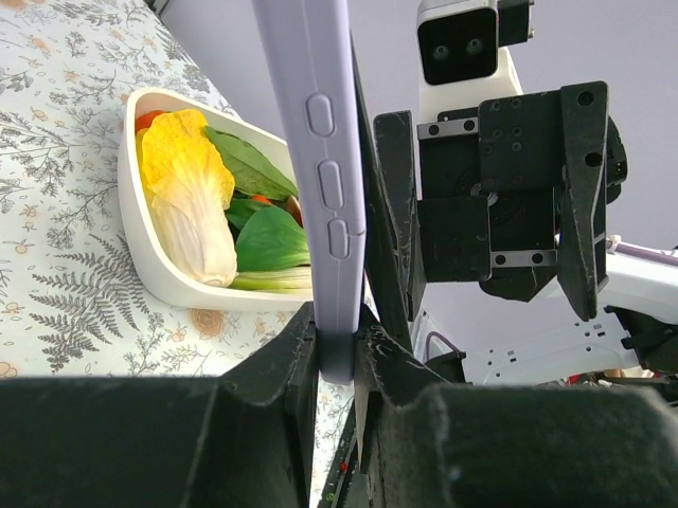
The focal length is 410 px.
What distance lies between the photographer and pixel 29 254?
0.365 metres

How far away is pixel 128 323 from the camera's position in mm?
403

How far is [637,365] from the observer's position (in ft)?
1.514

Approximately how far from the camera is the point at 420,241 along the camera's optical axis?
222mm

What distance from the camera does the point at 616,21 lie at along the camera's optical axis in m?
0.595

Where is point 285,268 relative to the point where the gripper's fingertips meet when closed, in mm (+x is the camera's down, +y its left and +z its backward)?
(-5, 72, -405)

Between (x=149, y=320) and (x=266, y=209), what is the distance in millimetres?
179

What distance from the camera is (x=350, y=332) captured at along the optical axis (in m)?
0.115

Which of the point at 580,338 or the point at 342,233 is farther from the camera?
the point at 580,338

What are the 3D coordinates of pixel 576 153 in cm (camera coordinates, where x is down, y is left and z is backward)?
(-5.0, -11.3, -19.6)

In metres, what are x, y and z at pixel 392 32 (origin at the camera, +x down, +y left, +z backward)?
(-0.377, -0.087, -0.684)

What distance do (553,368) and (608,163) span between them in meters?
0.309

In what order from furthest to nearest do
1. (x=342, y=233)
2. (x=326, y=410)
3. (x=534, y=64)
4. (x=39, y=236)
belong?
(x=534, y=64), (x=326, y=410), (x=39, y=236), (x=342, y=233)

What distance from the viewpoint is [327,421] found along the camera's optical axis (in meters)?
0.538

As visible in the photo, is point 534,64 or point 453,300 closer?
point 534,64

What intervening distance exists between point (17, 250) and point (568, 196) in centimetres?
42.6

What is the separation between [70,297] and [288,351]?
364 mm

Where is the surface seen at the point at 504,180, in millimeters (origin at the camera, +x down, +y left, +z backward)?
(-43, -91, -228)

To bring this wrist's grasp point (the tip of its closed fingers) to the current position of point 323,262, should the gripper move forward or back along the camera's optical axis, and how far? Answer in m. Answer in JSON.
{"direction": "back", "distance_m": 0.053}

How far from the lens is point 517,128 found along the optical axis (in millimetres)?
222

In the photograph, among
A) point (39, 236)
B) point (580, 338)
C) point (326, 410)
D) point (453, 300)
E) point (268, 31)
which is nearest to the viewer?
point (268, 31)

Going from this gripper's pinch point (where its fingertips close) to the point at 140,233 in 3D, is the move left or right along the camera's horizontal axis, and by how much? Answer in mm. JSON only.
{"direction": "left", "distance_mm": 187}

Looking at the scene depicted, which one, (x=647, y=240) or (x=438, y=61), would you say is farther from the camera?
(x=647, y=240)

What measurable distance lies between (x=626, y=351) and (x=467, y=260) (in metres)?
0.350

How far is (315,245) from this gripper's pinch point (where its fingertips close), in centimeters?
6.1

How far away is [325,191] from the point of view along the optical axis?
81mm

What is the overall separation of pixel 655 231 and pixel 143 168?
797mm
